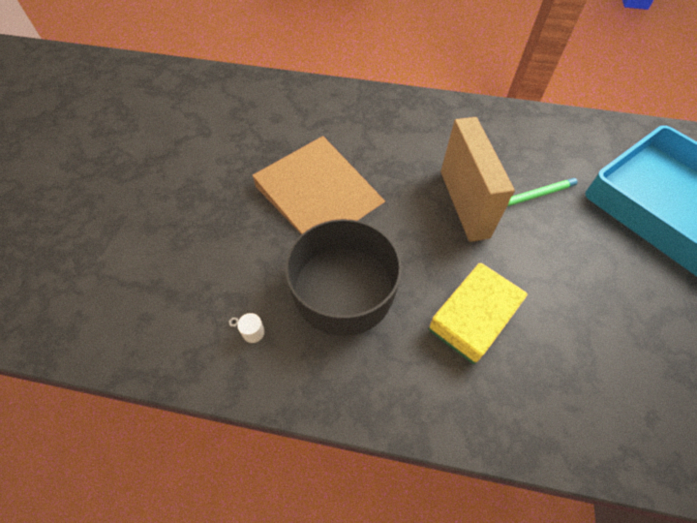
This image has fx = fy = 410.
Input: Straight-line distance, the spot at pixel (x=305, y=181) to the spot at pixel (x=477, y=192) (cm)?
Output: about 22 cm
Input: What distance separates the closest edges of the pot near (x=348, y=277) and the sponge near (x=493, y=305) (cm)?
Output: about 4 cm
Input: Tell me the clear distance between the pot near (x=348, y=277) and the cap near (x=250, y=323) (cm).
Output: about 4 cm
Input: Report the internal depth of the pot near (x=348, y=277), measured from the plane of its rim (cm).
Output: about 5 cm
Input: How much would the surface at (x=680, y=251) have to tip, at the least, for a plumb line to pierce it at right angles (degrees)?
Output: about 90°
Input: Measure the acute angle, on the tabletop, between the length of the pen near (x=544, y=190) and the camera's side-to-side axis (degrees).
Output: about 20°
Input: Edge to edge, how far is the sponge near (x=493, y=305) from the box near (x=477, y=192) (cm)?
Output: about 5 cm
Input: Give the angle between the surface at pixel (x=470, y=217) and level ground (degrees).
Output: about 90°
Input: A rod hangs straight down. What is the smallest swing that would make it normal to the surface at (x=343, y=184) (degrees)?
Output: about 9°
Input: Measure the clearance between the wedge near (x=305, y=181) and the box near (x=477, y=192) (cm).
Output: about 9 cm
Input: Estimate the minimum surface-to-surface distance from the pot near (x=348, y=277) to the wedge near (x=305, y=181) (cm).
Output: about 1 cm
